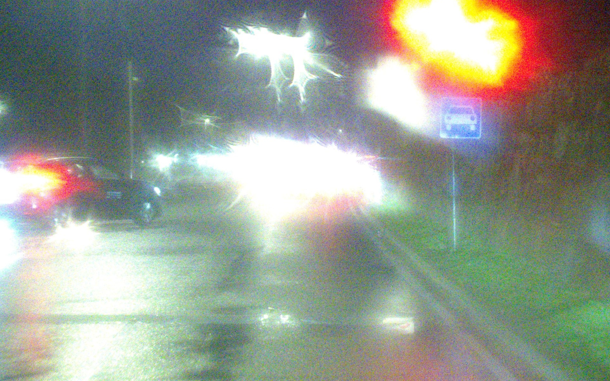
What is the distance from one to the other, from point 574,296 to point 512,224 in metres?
4.88

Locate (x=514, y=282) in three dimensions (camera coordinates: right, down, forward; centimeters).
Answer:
(223, 98, 1178)

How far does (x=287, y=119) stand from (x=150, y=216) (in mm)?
52639

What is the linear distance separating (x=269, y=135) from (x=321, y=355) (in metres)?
68.9

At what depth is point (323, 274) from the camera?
1499 cm

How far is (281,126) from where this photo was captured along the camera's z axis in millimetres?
77235

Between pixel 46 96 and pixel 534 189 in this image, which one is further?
pixel 46 96

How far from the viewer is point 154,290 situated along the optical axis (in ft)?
43.0

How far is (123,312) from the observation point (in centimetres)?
1083

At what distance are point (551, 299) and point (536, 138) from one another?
19.3ft

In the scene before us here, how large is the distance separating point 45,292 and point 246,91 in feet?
213

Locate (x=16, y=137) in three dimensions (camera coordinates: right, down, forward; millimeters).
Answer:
(-6767, -1248, 25888)

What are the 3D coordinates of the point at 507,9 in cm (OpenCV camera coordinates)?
(293, -261, 1600)

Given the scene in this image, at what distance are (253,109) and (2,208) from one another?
180ft

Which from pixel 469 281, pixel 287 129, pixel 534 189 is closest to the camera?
pixel 469 281

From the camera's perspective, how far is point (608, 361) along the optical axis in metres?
7.62

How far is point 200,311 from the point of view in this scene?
37.2 ft

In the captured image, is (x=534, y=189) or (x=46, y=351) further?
(x=534, y=189)

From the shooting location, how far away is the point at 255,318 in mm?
10535

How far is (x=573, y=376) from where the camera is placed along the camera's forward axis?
749 centimetres

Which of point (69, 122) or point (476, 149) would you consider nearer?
point (476, 149)

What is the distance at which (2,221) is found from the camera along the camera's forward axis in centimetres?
2363

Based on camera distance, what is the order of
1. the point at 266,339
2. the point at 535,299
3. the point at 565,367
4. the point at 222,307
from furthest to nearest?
the point at 222,307
the point at 535,299
the point at 266,339
the point at 565,367
